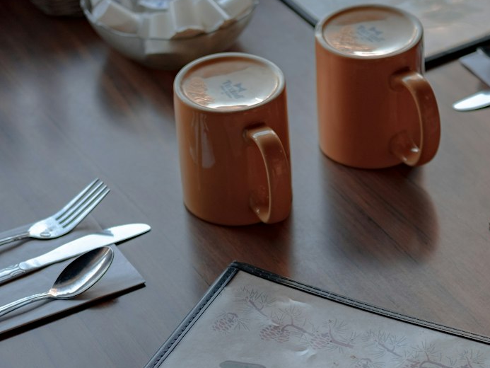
Q1. Please, the length of the orange ceramic mug at pixel (x=233, y=140)?
A1. 4.8 inches.

Q2. Quick check: width of the orange ceramic mug at pixel (x=233, y=140)?
A2. 3.1 inches.

Q3. Distance of the white bowl from the lens?
A3. 49.7 inches.

Q4. Please report the distance between the lens and the orange ceramic mug at pixel (x=233, y=140).
A4. 43.4 inches.

Q5. If I drew a straight line from the white bowl at pixel (x=180, y=47) to the orange ceramic mug at pixel (x=233, y=140), how long would it be?
A5. 7.6 inches.

